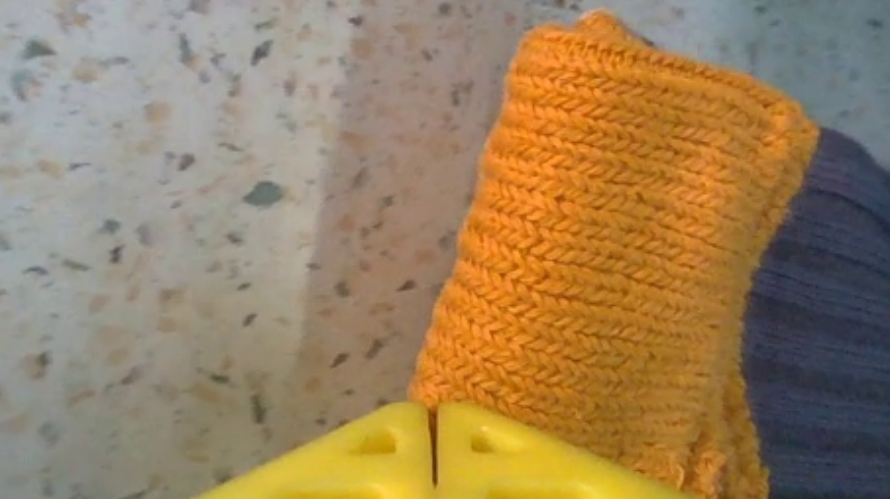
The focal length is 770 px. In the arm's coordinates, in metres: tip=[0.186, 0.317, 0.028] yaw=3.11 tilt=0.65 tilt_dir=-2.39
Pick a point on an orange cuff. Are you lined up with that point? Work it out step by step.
Orange cuff: pixel (610, 230)
Where the gripper would land if lowered vertically: (372, 399)
Error right in the image ≈ 0.017 m
Error up in the image ≈ 0.026 m
Image right, in the arm's axes = (cos(yaw), sin(yaw)) = (cos(3.11), sin(3.11)) = (-1.000, 0.032)
Image up, in the arm's axes = (-sin(yaw), cos(yaw)) = (-0.032, -1.000)
Move = error right × image right + error up × image up = 0.017 × (-1.000, 0.032) + 0.026 × (-0.032, -1.000) = (-0.018, -0.025) m
New position = tip + move = (0.186, 0.317) + (-0.018, -0.025) = (0.168, 0.292) m
Distance to move = √((-0.018)² + (-0.025)²) = 0.031 m
Lined up (within 0.02 m)? 0.031 ≥ 0.02, so no
